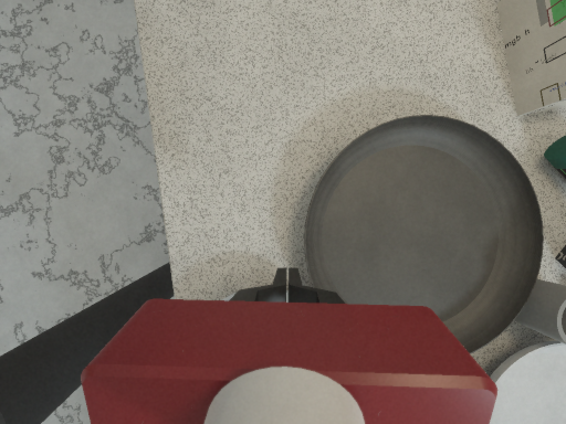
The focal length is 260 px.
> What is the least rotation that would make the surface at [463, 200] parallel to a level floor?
0°
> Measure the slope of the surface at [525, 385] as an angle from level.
0°
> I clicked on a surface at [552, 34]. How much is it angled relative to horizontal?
90°
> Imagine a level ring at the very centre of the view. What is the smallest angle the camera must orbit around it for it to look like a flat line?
86°
